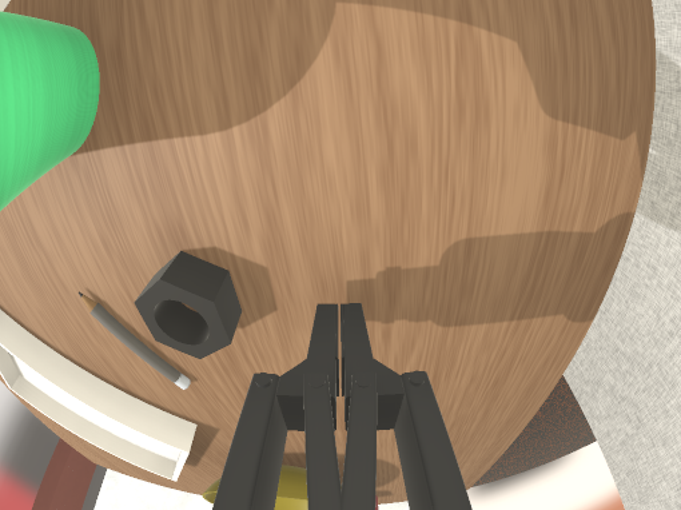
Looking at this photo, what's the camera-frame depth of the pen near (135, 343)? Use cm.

It's 13.8 centimetres away.

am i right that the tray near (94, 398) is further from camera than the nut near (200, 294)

Yes

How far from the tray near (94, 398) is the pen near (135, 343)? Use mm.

Straight line: 98 millimetres.

